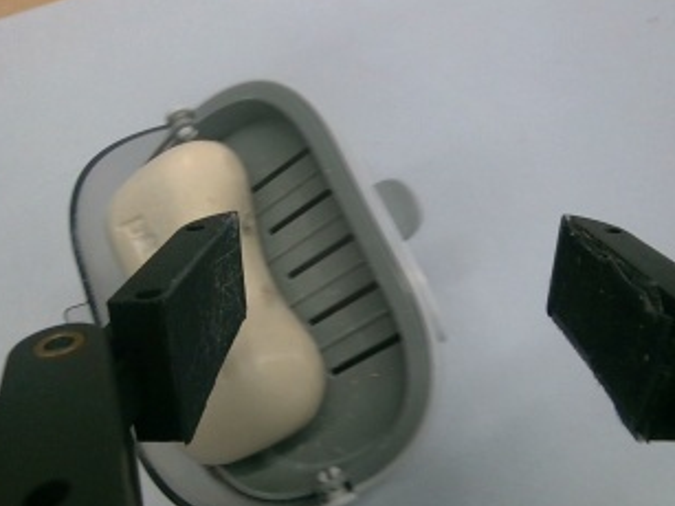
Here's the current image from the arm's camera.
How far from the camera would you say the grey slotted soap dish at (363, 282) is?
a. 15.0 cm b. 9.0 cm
a. 15.0 cm
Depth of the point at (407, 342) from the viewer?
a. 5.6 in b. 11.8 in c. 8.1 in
a. 5.6 in
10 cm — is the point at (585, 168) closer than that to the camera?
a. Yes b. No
b. No
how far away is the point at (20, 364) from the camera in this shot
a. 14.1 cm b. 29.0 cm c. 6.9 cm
c. 6.9 cm
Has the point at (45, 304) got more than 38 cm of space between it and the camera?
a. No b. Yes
a. No
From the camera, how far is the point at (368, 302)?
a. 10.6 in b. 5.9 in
b. 5.9 in
